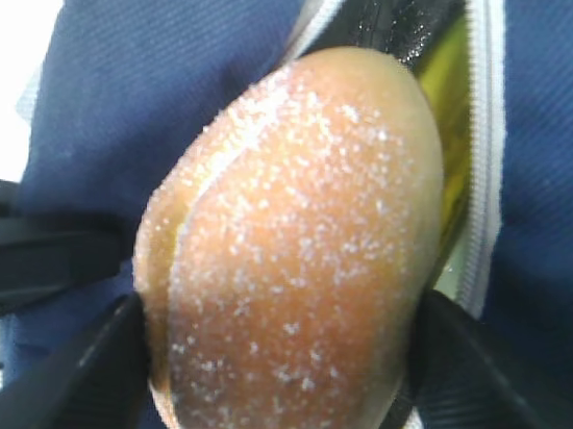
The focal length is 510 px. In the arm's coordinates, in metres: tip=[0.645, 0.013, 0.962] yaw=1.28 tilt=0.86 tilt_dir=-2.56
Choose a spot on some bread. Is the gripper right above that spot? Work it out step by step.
Bread: at (291, 272)
Going straight down, the gripper lands at: (278, 328)
Offset right in the image ~ 0.022 m
Offset up in the image ~ 0.014 m
Image right, in the arm's axes = (cos(yaw), sin(yaw)) = (cos(1.28), sin(1.28)) = (0.287, 0.958)
Image up, in the arm's axes = (-sin(yaw), cos(yaw)) = (-0.958, 0.287)
Move = offset right * image right + offset up * image up = 0.022 * (0.287, 0.958) + 0.014 * (-0.958, 0.287) = (-0.007, 0.025) m
New position = tip + move = (0.645, 0.013) + (-0.007, 0.025) = (0.638, 0.038) m
Length of the move = sqrt((-0.007)**2 + 0.025**2) = 0.026 m
Lined up (within 0.02 m)? 0.026 >= 0.02, so no
